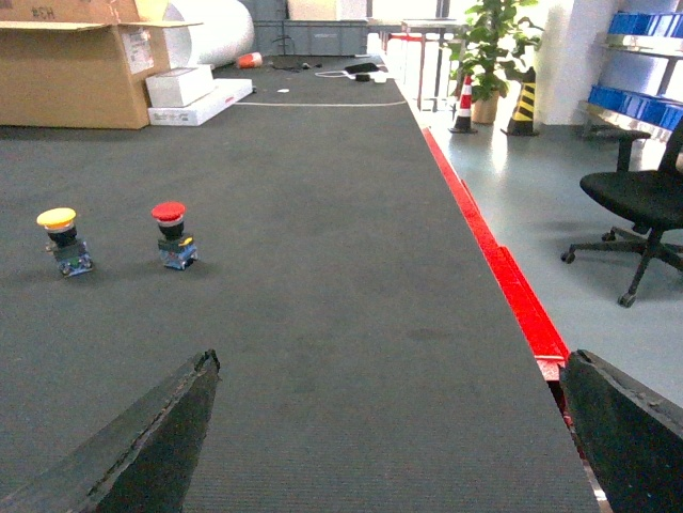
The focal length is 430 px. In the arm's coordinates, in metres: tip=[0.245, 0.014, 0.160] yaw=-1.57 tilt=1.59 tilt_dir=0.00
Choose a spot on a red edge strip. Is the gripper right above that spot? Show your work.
Red edge strip: at (551, 353)
Where the gripper would land: below the picture
Gap right in the picture: about 0.185 m
Gap up in the picture: about 0.253 m
Picture right, in the arm's axes = (cos(yaw), sin(yaw)) = (cos(-1.57), sin(-1.57)) = (0.001, -1.000)
Picture up, in the arm's axes = (-sin(yaw), cos(yaw)) = (1.000, 0.001)
Move = gap right * picture right + gap up * picture up = 0.185 * (0.001, -1.000) + 0.253 * (1.000, 0.001) = (0.253, -0.185) m
New position = tip + move = (0.245, 0.014) + (0.253, -0.185) = (0.498, -0.171) m
Length of the move = sqrt(0.253^2 + (-0.185)^2) = 0.313 m
Lined up (within 0.02 m)? 0.313 >= 0.02, so no
